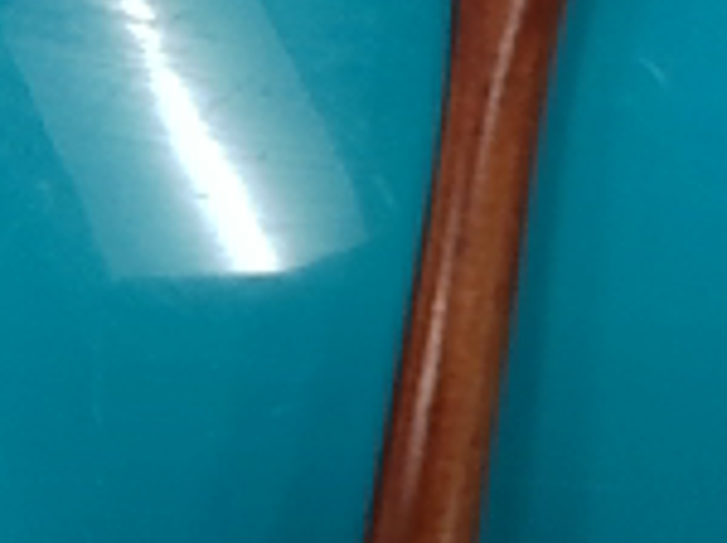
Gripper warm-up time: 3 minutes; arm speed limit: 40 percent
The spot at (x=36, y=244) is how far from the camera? The distance from the camera to the spot at (x=36, y=244) is 136 millimeters.
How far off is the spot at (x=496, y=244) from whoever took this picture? From the lens, the spot at (x=496, y=244) is about 122 millimeters away.
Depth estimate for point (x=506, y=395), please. The depth of point (x=506, y=395) is 130 millimeters.
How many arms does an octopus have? An octopus has eight arms.
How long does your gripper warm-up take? 3 minutes
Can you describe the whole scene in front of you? I see a close-up of a shiny teal surface with a few faint scratches. A long, glossy brown piece that looks like a wooden handle runs from the top to the bottom of the view. To its left, a bright streak of light reflects off the surface.
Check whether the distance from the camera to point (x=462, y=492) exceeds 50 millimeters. Yes
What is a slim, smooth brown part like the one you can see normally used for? Gripping something by hand
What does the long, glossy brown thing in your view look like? A wooden handle
